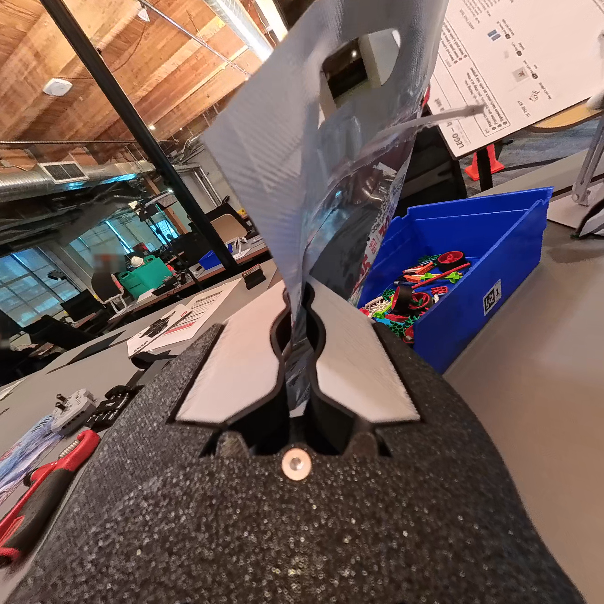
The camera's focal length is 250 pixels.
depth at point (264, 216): 80 millimetres.
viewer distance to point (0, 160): 4122 millimetres.
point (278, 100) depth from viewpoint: 73 millimetres.
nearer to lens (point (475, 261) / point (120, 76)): Point (475, 261).
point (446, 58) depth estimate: 384 millimetres.
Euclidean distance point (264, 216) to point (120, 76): 5759 millimetres.
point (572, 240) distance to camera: 369 millimetres.
